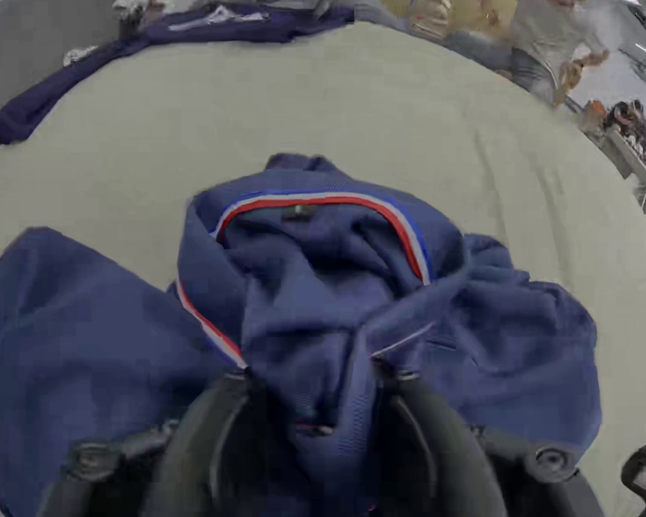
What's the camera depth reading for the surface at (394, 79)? Approximately 33.2 cm
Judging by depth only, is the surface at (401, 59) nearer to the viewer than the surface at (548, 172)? No
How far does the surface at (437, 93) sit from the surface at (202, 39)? Approximately 47.9 cm
